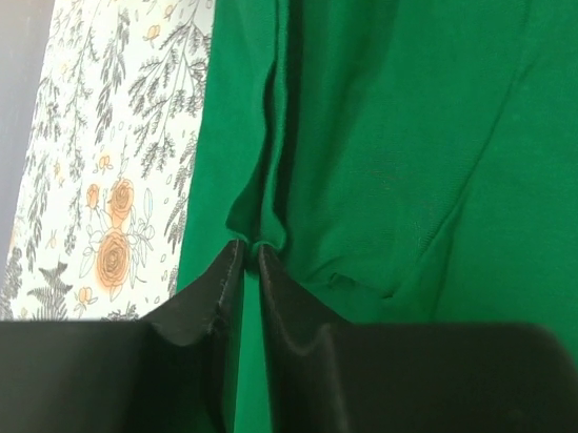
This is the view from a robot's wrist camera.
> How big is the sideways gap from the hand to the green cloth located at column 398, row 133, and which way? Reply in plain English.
Looks like 5.4 cm right.
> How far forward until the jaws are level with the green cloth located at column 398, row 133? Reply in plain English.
3.3 cm in the pointing direction.
